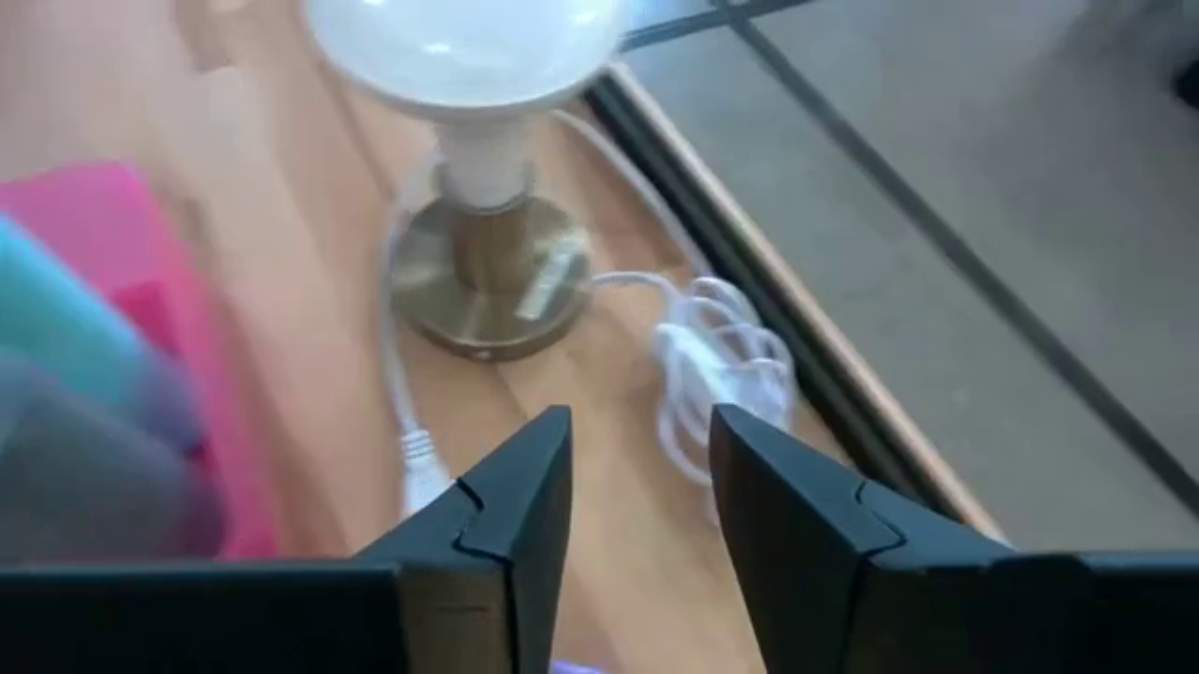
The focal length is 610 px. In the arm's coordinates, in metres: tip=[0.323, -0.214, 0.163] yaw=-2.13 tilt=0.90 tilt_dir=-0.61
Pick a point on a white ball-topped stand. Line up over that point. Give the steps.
White ball-topped stand: at (467, 38)
Where the gripper would land: (592, 586)
Offset right in the image ≈ -0.046 m
Offset up in the image ≈ 0.109 m
Image right, in the arm's axes = (cos(yaw), sin(yaw)) = (cos(-2.13), sin(-2.13)) = (-0.531, -0.848)
Image up, in the arm's axes = (-sin(yaw), cos(yaw)) = (0.848, -0.531)
Move = offset right · image right + offset up · image up = -0.046 · (-0.531, -0.848) + 0.109 · (0.848, -0.531) = (0.117, -0.019) m
Goal = tip + move = (0.323, -0.214) + (0.117, -0.019) = (0.440, -0.233) m
Distance to move = √(0.117² + (-0.019)²) = 0.119 m
Lined up to begin with (within 0.02 m)? 0.119 ≥ 0.02, so no
